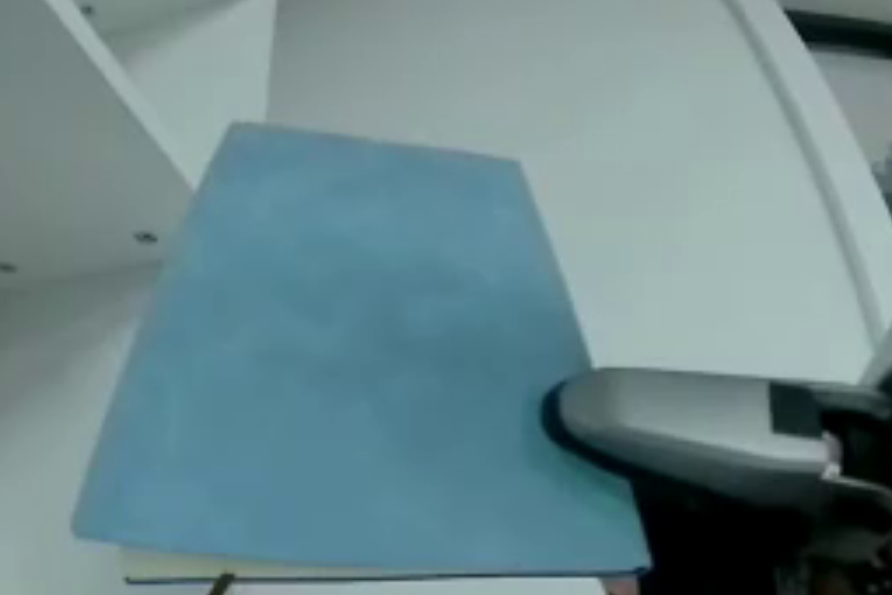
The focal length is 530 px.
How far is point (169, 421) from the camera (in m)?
0.14
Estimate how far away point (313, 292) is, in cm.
17.5
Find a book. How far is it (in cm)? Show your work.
Position in the image: (358, 330)
Edges: (131, 353), (585, 353)
Apparent span = 585 - 131 = 454 px
Real span ~ 14.8 cm
Distance = focal length * real span / apparent span = 530 * 14.8 / 454 = 17.3 cm
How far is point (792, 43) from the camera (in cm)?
74.4
